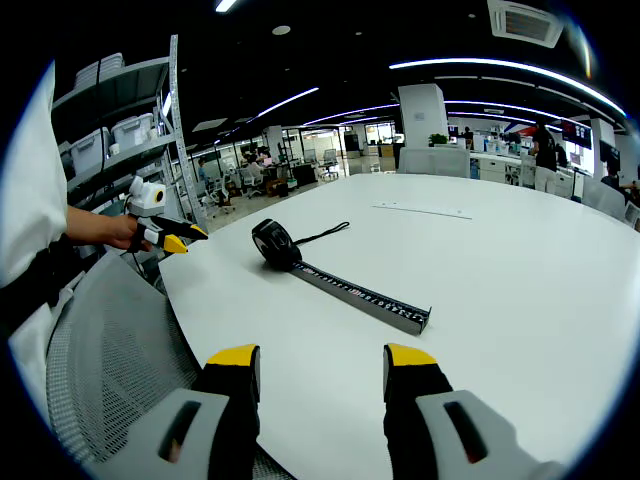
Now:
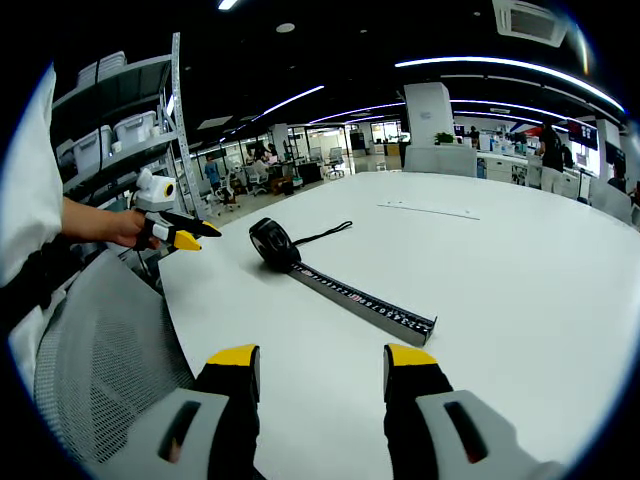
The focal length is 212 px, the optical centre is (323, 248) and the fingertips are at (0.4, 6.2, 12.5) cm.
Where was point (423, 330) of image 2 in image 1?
[419, 320]
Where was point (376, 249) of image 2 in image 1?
[373, 248]
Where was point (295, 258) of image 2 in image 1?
[296, 257]
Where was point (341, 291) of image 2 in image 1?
[342, 287]
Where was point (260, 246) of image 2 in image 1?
[263, 246]
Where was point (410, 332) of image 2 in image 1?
[406, 322]
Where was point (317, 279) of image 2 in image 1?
[318, 276]
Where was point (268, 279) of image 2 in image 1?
[270, 277]
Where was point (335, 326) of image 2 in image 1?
[337, 319]
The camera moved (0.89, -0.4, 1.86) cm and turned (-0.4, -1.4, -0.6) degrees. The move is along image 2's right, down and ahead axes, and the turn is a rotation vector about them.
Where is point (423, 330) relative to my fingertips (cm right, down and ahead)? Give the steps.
Same point in image 1: (419, 320)
Lens distortion: too large to triangulate
Depth: about 18.3 cm
Right of the camera: about 9.9 cm
Down from the camera: about 8.2 cm
Offset = (right, down, depth) - fingertips = (9.9, 8.2, 18.3) - (0.4, 6.2, 12.5) = (9.5, 2.0, 5.8) cm
Is that point where the fingertips would close? no
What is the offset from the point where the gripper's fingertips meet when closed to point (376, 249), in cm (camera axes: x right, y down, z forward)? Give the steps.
Same point in image 1: (373, 248)
Lens distortion: small
Corrected for the turn = (373, 248) rotated by (0.4, 1.4, 0.6) degrees = (379, 247)
Disparity in x = 379 - 376 = 3 px, too small to triangulate
Depth: about 37.3 cm
Right of the camera: about 9.5 cm
Down from the camera: about 0.2 cm
Offset = (right, down, depth) - fingertips = (9.5, 0.2, 37.3) - (0.4, 6.2, 12.5) = (9.1, -6.0, 24.8) cm
Is that point where the fingertips would close? no
